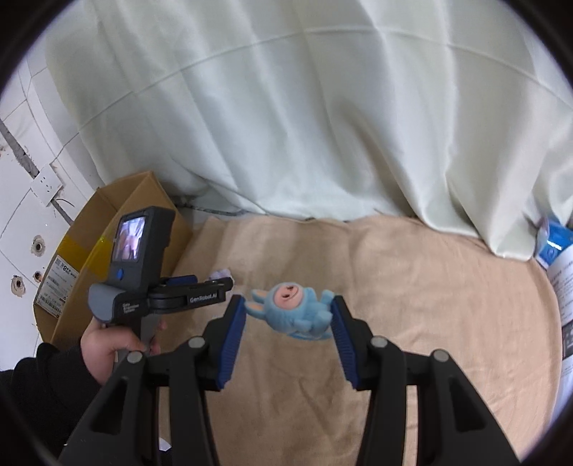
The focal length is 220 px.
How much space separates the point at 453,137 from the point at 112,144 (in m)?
0.545

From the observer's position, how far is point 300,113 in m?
0.276

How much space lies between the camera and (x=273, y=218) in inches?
15.61

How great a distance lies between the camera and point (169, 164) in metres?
0.350

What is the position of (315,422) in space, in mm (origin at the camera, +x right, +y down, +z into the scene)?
(33, 200, 189)

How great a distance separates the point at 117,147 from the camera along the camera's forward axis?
0.939 ft

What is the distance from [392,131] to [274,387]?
0.323m

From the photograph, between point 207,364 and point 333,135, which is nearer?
point 207,364

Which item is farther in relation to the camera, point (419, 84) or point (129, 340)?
point (419, 84)

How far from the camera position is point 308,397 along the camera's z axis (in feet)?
0.692

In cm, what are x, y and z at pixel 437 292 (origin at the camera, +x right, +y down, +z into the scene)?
(20.6, 6.4, 24.6)

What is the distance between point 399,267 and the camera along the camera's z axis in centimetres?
28.3

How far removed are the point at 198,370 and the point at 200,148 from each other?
322 millimetres

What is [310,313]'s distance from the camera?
10.3 centimetres

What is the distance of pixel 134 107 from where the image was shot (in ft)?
0.774

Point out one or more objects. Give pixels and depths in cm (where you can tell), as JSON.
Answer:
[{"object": "blanket", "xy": [412, 287], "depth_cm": 26.1}, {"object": "cardboard box", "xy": [86, 244]}, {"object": "purple plush keychain", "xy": [219, 274]}, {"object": "dark sleeve", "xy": [39, 376]}, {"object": "curtain", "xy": [304, 108], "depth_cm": 26.9}, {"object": "blue plush keychain", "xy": [292, 310], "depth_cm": 10.3}]

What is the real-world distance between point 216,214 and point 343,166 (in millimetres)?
270
